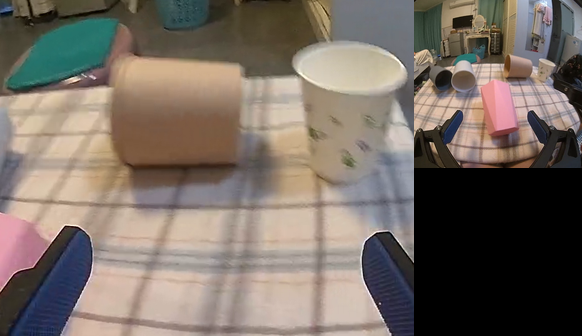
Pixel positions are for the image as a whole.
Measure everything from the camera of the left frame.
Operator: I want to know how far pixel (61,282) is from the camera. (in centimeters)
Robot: 9.7 centimeters
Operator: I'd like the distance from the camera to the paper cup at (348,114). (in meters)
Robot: 0.220 meters
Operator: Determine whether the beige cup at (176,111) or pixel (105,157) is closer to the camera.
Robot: The beige cup at (176,111)
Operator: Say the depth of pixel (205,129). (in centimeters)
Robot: 25.7 centimeters
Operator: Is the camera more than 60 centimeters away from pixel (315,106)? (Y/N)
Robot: N
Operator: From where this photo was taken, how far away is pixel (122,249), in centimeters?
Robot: 24.5 centimeters
